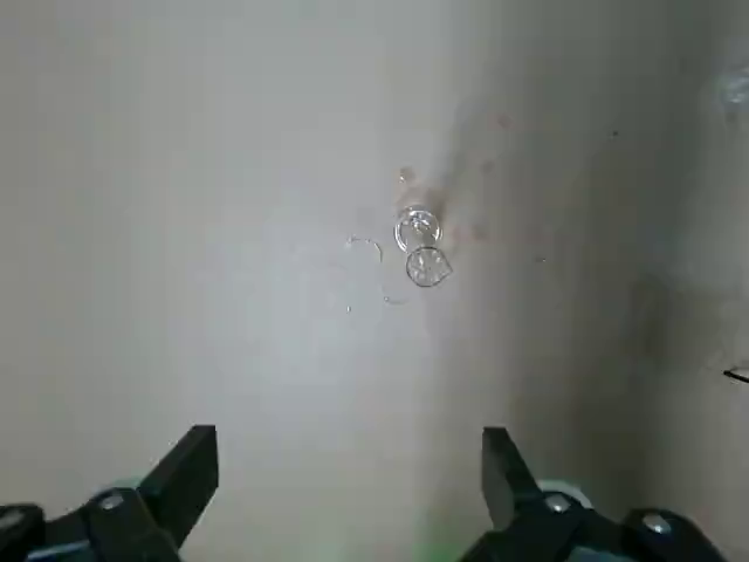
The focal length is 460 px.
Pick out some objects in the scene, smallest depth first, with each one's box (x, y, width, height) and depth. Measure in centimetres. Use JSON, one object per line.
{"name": "clear plastic object", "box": [394, 205, 48, 48], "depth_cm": 56.1}
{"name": "clear plastic object", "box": [406, 247, 47, 41], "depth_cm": 57.3}

